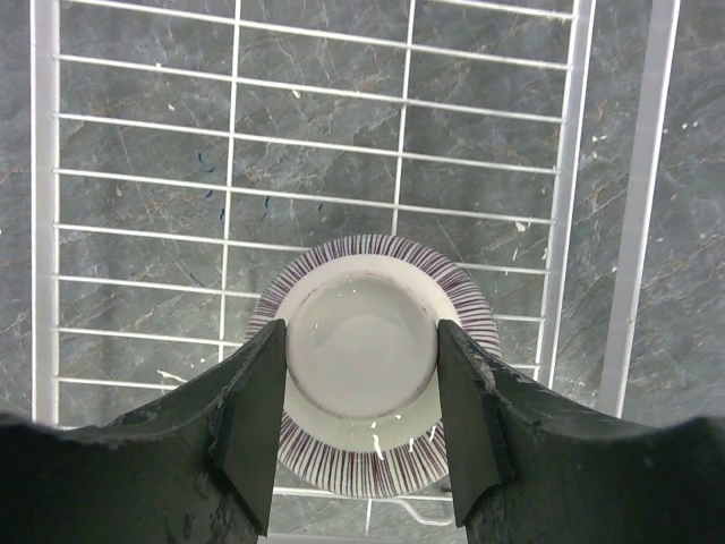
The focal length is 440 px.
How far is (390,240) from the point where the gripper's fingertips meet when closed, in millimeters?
40

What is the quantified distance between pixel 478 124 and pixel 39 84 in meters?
0.228

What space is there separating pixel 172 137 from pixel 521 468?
0.257 metres

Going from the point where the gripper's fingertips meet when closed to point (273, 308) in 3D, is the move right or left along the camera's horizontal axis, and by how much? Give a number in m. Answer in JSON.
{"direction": "left", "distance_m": 0.033}

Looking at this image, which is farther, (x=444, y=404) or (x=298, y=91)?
(x=298, y=91)

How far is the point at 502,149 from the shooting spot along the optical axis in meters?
0.272

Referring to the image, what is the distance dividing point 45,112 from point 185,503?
21.3cm

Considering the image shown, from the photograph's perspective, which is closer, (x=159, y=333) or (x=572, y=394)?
(x=159, y=333)

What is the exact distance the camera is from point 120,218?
0.258 m

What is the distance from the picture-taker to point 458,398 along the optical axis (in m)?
0.113

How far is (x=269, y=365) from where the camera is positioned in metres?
0.117

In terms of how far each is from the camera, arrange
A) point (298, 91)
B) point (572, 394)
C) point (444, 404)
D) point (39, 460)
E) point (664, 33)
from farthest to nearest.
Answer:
point (572, 394) → point (298, 91) → point (664, 33) → point (444, 404) → point (39, 460)

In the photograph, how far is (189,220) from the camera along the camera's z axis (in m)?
0.261

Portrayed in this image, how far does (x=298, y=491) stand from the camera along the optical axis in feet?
0.909

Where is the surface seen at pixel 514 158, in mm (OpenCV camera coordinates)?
(90, -70, 273)

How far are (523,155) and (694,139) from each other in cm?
11.4

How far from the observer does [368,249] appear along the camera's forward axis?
16.9cm

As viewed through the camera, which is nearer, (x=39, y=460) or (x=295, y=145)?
(x=39, y=460)

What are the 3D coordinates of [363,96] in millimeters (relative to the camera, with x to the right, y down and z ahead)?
(-4, -103, 261)

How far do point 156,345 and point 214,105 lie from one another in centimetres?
14.7

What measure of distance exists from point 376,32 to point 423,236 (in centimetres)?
12.4

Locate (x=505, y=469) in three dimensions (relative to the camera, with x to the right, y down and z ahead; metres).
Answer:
(0.023, 0.034, 0.075)

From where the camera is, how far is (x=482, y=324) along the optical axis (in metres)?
0.163

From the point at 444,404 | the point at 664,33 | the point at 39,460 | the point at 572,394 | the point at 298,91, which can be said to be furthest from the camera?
the point at 572,394

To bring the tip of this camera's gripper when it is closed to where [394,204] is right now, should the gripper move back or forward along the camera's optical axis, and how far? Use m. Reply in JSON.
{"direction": "forward", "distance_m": 0.120}

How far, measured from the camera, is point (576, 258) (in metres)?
0.282

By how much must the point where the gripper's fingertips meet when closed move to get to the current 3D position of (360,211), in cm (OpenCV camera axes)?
(-0.3, -5.5, 11.9)
